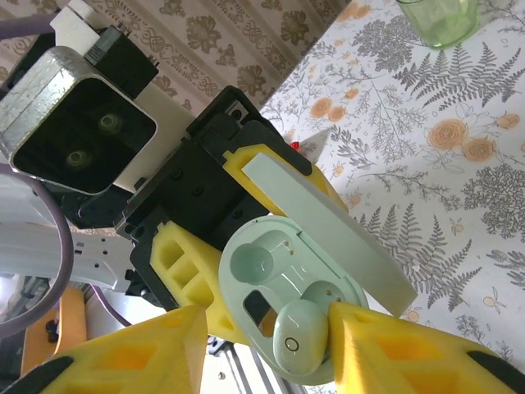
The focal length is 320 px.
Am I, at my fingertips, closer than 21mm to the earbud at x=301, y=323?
Yes.

